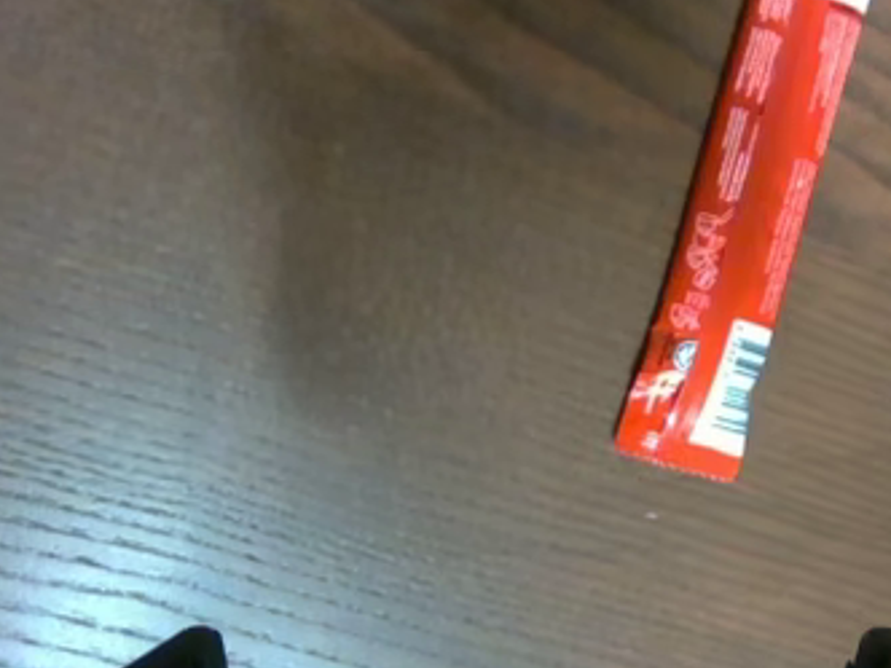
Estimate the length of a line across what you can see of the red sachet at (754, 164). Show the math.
Actual size ≈ 3.0 cm
Edge pixels: (700, 148), (813, 182)
Size in pixels = √((813 − 700)² + (182 − 148)²) = 118 px
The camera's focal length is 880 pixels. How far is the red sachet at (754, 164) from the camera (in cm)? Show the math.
Distance = focal length × actual size ÷ size in pixels = 880 × 3.0 ÷ 118 = 22.4 cm
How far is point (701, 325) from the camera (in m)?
0.22
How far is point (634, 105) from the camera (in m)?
0.21
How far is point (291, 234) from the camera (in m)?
0.20
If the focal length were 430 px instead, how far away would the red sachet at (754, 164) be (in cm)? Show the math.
Distance = focal length × actual size ÷ size in pixels = 430 × 3.0 ÷ 118 = 10.9 cm
